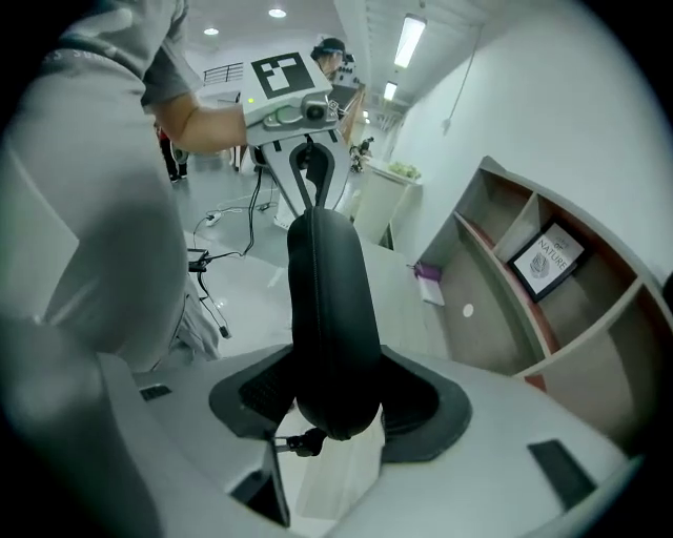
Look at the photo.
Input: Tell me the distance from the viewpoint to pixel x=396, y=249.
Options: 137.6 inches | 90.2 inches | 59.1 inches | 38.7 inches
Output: 59.1 inches
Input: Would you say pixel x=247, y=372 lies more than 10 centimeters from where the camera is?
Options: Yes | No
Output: No
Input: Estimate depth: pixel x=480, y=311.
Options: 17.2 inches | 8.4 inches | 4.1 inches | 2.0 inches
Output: 17.2 inches
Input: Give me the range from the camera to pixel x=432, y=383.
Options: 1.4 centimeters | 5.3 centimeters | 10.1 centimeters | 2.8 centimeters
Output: 5.3 centimeters
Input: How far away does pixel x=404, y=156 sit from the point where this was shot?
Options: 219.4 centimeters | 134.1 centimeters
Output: 219.4 centimeters
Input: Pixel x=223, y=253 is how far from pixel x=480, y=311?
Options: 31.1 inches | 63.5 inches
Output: 63.5 inches
